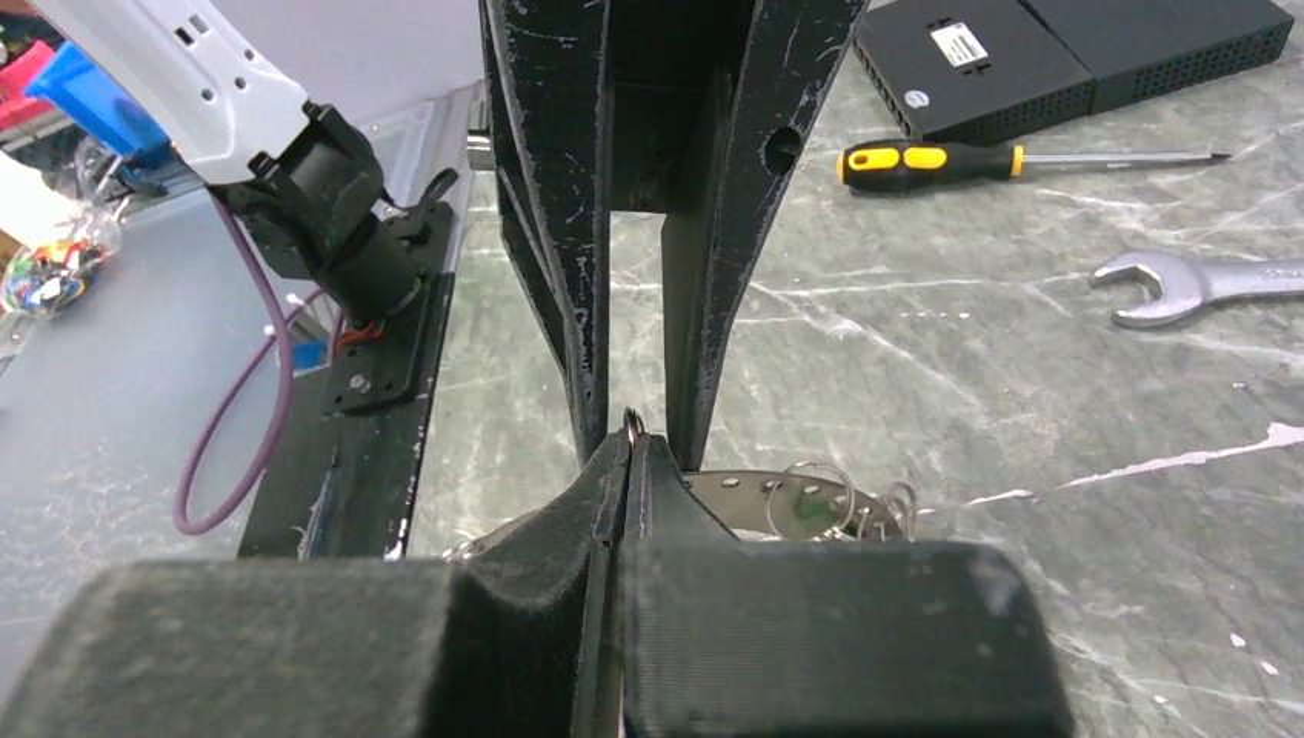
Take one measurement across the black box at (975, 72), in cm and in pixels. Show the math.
Actual size ≈ 13.1 cm
Edge pixels: (868, 72), (1086, 72)
Size in pixels = 1086 - 868 = 218 px
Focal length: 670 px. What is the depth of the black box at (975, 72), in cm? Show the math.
Distance from the camera = focal length · actual size / size in pixels = 670 · 13.1 / 218 = 40.3 cm
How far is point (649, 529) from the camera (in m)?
0.088
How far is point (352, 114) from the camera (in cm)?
70.0
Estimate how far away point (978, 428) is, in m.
0.310
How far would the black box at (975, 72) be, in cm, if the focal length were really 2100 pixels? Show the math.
Distance from the camera = focal length · actual size / size in pixels = 2100 · 13.1 / 218 = 126.2 cm
